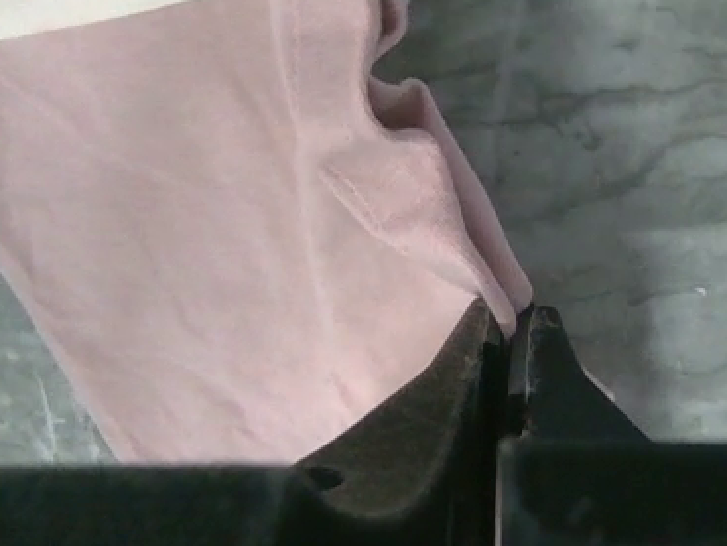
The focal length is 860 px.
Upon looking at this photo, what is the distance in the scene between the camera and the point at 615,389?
0.18m

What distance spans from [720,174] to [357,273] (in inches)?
3.08

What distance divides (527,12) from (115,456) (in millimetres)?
180

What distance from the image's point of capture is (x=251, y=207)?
194 mm

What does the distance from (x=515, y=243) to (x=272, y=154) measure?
0.175 ft

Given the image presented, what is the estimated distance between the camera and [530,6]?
0.14 meters

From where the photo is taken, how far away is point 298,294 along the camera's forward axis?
203 mm

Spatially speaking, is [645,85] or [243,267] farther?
[243,267]

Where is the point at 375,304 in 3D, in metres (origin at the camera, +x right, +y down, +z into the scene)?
(0.003, 0.007, 0.188)

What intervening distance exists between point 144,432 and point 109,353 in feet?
0.09

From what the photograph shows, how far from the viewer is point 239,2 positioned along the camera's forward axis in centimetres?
16.7

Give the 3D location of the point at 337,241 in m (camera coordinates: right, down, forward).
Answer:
(-0.005, -0.007, 0.183)

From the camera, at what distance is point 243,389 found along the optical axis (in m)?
0.23

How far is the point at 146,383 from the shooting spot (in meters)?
0.24

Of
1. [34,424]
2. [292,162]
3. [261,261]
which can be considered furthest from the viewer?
[34,424]

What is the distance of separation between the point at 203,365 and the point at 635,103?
0.435 ft

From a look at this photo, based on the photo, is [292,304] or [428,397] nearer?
[428,397]

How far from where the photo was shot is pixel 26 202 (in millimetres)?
219

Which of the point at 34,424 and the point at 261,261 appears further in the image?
the point at 34,424

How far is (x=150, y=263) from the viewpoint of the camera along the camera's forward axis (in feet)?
0.71

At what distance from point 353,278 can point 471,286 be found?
4.1cm

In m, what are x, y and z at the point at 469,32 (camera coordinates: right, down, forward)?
(0.019, -0.043, 0.149)

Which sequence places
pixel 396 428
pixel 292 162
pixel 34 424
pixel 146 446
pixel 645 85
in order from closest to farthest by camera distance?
pixel 396 428 < pixel 645 85 < pixel 292 162 < pixel 146 446 < pixel 34 424
